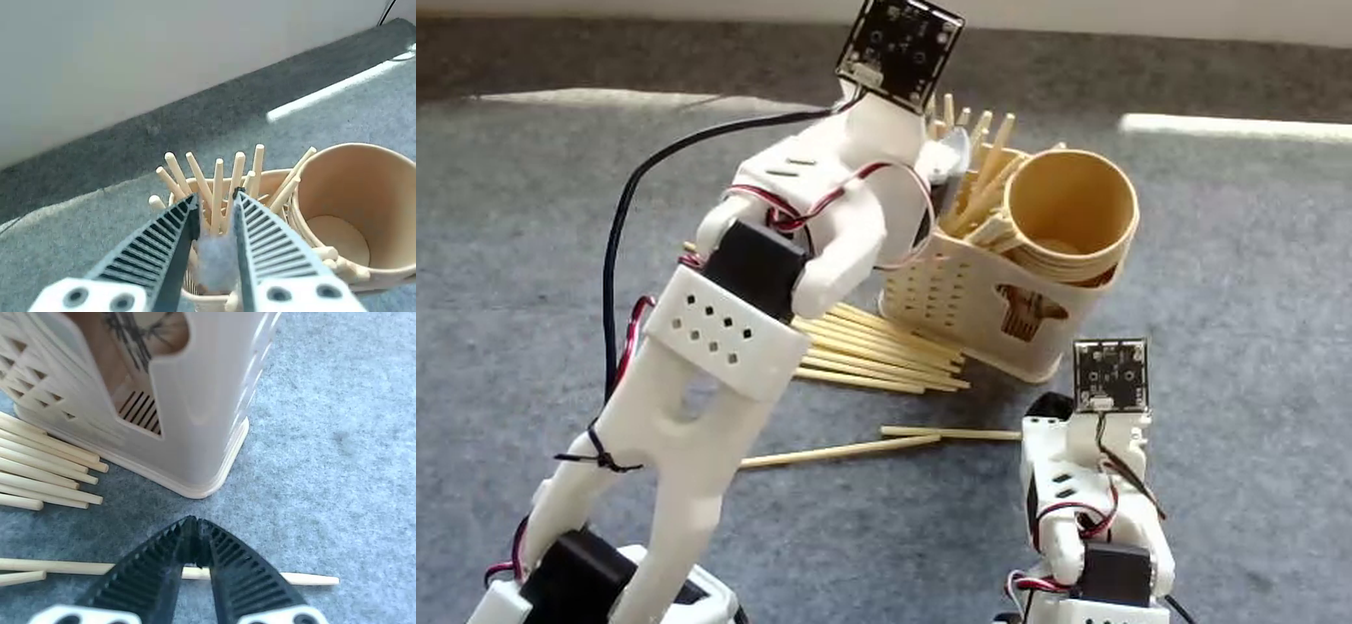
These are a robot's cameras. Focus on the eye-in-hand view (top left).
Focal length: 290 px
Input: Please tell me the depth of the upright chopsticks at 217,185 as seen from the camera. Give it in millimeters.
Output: 193 millimeters
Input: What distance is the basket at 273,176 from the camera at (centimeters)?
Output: 20 centimeters
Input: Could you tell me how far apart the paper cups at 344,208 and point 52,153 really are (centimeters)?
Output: 38 centimeters
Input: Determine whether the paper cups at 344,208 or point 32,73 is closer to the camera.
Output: the paper cups at 344,208
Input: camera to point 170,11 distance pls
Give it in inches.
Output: 14 inches
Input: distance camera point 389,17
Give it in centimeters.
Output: 57 centimeters
